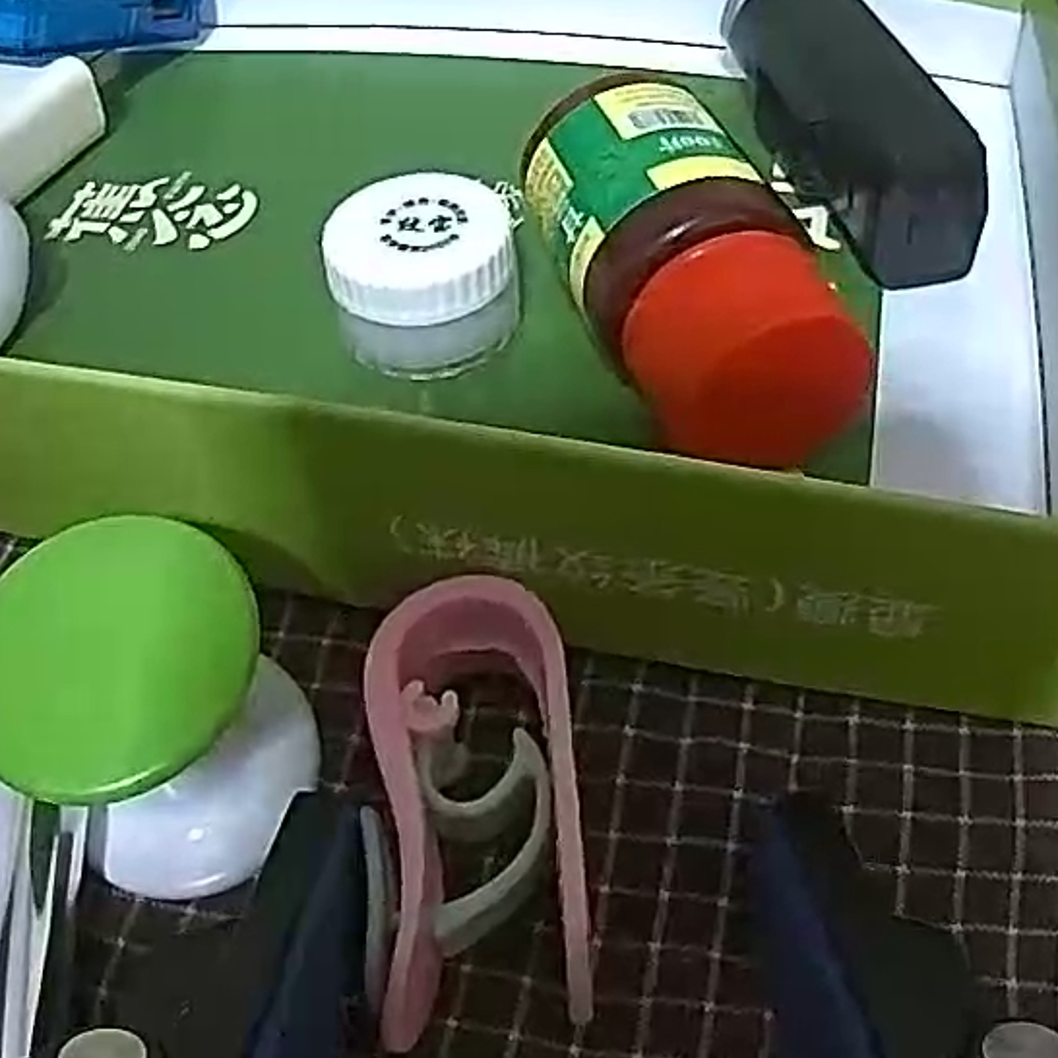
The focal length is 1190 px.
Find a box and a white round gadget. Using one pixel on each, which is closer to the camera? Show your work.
Box: at (993, 560), depth ≈ 11.0 cm
White round gadget: at (421, 245), depth ≈ 15.7 cm
Depths: 11.0 < 15.7
Answer: box
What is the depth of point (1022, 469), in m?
0.152
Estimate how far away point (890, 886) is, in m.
0.121
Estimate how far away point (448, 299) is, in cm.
15.6
